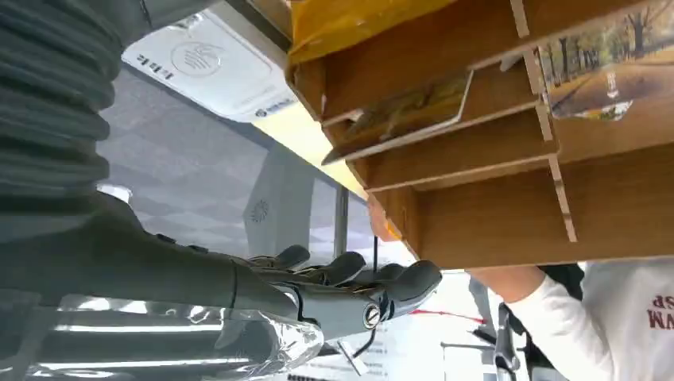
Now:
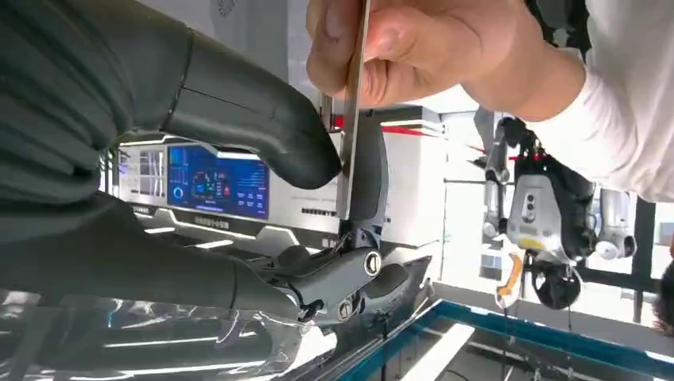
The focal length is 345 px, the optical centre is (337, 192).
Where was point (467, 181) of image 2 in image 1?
[464, 345]
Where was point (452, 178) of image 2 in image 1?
[450, 343]
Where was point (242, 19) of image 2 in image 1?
[273, 226]
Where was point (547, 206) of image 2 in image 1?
out of view
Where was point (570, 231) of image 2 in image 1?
out of view
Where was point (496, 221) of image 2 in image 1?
out of view
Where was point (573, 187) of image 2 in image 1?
out of view
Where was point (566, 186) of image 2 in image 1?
out of view
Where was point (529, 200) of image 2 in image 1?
out of view
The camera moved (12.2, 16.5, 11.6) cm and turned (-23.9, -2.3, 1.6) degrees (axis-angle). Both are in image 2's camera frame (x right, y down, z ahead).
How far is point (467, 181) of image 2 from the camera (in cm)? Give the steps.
In image 1: (464, 345)
Lens distortion: small
Without the rotation = (464, 345) rotated by (23.9, 2.3, -1.6) degrees = (471, 190)
Parallax in y = 190 − 181 = 9 px, too small to triangulate
Depth ≈ 554.3 cm
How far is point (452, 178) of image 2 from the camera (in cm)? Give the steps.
In image 1: (450, 343)
Lens distortion: small
Without the rotation = (450, 343) rotated by (23.9, 2.3, -1.6) degrees = (458, 188)
Parallax in y = 188 − 178 = 10 px
Pixels from centre = 188 − 192 = -4 px
Depth = (focal length × move down − pixels from centre × move ahead) ÷ parallax = (345 × 16.5 − (-4) × 11.6) ÷ 10 = (5692.5 − (-46.4)) ÷ 10 = 5738.9 ÷ 10 = 573.9 cm
